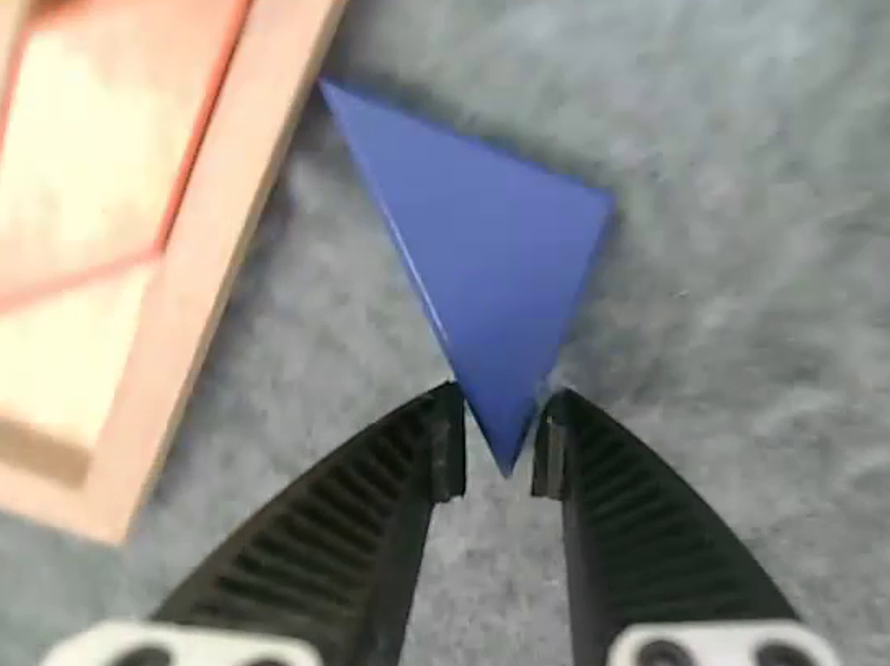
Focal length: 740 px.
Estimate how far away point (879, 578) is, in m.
0.163
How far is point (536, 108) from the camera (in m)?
0.121
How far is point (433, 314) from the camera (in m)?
0.118
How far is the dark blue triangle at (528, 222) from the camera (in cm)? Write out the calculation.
True size ≈ 3.3 cm
Edge pixels: (411, 278), (602, 188)
Apparent size = √((602 − 411)² + (278 − 188)²) = 211 px
Depth = focal length × true size ÷ apparent size = 740 × 3.3 ÷ 211 = 11.6 cm
